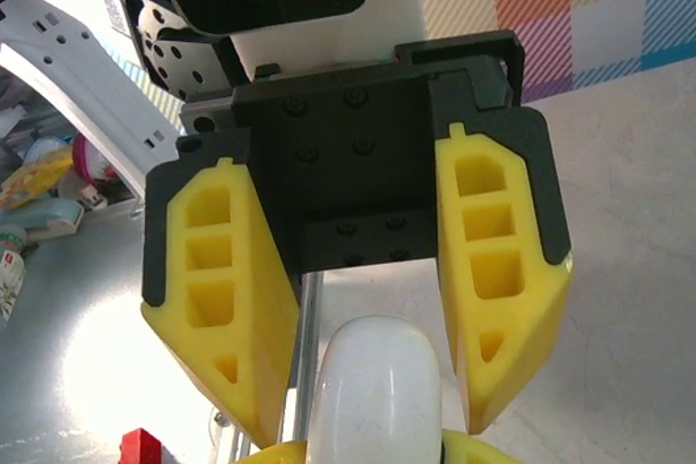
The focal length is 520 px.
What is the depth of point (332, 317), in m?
0.52
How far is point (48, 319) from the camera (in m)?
0.67
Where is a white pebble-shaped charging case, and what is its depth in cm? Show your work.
Location: (372, 463)
Endpoints: (307, 452), (440, 452)
Span in pixels = 440 − 307 = 133 px
Actual span ≈ 1.9 cm
Depth = focal length × actual span ÷ span in pixels = 520 × 1.9 ÷ 133 = 7.4 cm
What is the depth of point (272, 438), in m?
0.11
